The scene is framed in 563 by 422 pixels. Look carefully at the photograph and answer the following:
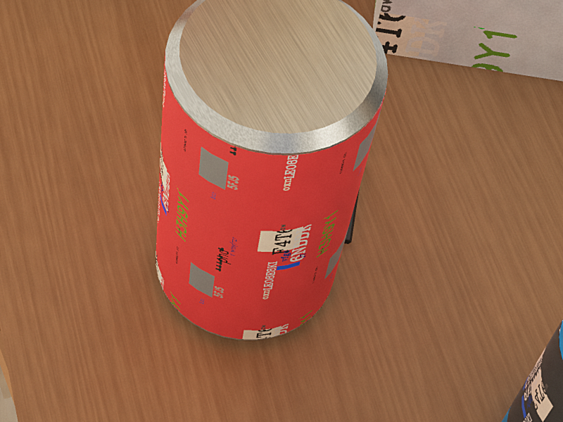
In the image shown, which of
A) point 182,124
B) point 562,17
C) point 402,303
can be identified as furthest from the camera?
point 562,17

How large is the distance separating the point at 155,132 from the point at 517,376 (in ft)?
0.549

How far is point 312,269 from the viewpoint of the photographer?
0.430 m

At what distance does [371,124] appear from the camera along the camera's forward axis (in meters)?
0.379

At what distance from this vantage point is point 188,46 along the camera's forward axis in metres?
0.377

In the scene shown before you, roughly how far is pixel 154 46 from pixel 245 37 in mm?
159

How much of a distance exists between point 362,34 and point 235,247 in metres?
0.078

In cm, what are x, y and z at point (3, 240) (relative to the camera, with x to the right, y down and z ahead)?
(-10.2, 1.1, 47.6)

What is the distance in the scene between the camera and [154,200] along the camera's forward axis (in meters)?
0.493

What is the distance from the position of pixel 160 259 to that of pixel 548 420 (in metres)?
0.144

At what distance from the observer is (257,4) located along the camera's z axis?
15.31 inches

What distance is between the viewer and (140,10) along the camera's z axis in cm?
54.4

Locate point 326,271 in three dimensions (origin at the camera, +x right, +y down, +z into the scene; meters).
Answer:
(0.015, 0.021, 0.443)

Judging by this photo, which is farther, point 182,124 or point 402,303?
point 402,303

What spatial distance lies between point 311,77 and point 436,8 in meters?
0.157

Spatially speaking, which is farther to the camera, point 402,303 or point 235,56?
point 402,303

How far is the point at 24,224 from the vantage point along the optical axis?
48.1cm

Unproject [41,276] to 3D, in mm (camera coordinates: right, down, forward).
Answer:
(-87, 24, 470)

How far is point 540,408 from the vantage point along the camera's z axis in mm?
407

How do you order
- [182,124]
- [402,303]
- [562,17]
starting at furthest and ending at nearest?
[562,17]
[402,303]
[182,124]

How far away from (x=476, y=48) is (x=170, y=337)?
0.588 ft

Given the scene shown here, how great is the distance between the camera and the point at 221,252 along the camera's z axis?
41.4 cm

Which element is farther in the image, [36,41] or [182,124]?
[36,41]
